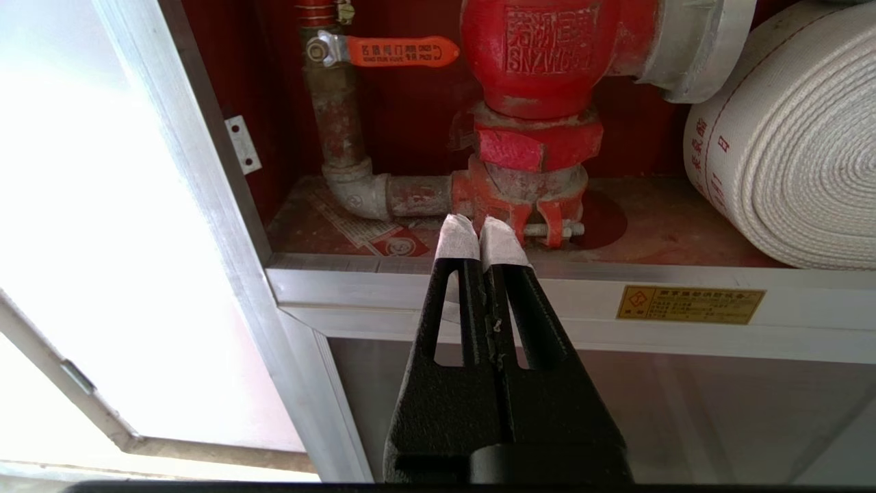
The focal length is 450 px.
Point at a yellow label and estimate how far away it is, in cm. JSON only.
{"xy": [690, 305], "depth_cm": 31.3}
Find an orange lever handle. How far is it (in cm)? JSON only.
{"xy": [400, 51], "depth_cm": 27.4}
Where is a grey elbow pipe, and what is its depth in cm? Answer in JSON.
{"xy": [355, 188], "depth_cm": 37.0}
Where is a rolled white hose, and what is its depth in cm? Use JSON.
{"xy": [794, 150], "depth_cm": 27.7}
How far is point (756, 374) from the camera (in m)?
0.352
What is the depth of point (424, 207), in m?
0.374
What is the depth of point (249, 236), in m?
0.321
